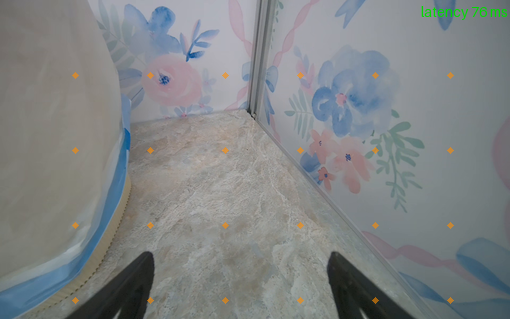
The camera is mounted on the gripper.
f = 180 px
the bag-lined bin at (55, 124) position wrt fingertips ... left: 13 centimetres / up: 5 centimetres / forward: 6 centimetres
